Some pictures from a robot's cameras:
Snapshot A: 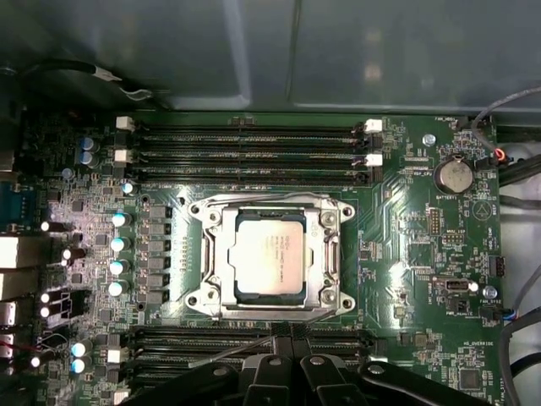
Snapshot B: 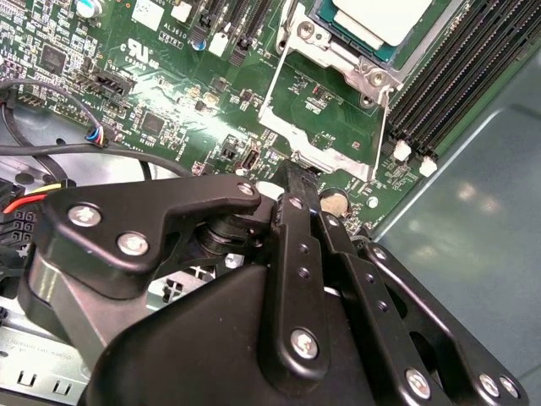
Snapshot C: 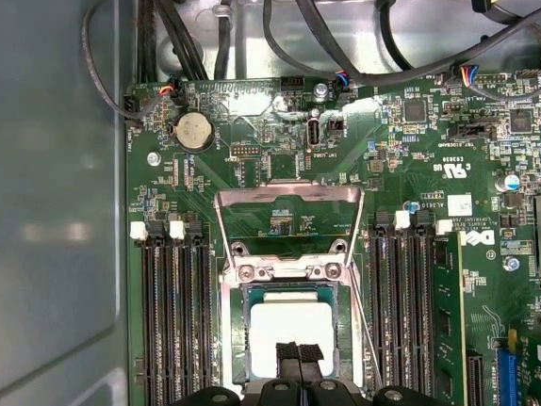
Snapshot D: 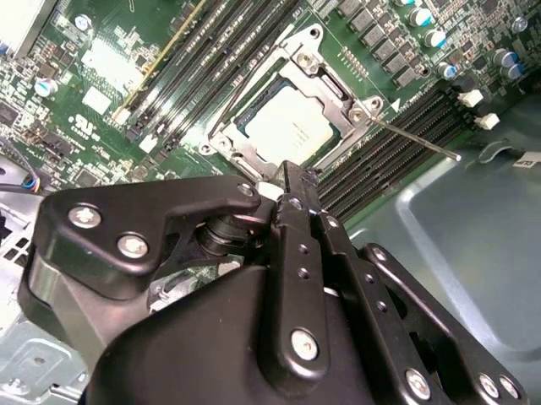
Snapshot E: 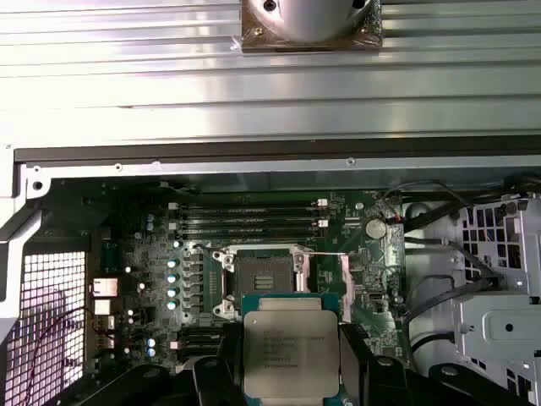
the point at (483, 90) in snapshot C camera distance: 19.1 cm
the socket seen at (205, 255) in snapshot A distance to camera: 20.2 cm
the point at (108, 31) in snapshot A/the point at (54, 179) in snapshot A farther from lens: the point at (54, 179) in snapshot A
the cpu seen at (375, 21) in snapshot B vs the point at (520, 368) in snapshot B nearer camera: the point at (520, 368) in snapshot B
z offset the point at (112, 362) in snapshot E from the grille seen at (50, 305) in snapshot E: 6.7 cm
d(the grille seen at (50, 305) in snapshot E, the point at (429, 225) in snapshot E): 36.0 cm
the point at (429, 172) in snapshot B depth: 19.4 cm
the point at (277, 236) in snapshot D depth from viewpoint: 9.8 cm
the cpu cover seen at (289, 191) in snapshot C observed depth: 20.6 cm
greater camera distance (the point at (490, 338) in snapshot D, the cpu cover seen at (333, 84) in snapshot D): the cpu cover seen at (333, 84) in snapshot D
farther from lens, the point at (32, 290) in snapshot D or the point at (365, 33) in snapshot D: the point at (365, 33) in snapshot D
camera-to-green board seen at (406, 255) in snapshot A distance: 20.5 cm
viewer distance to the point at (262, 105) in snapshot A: 20.7 cm
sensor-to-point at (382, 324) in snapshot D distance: 7.7 cm
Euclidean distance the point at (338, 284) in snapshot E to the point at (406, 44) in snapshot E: 28.2 cm
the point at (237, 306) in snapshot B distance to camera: 7.3 cm
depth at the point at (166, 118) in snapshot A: 21.2 cm
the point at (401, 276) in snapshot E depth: 33.5 cm
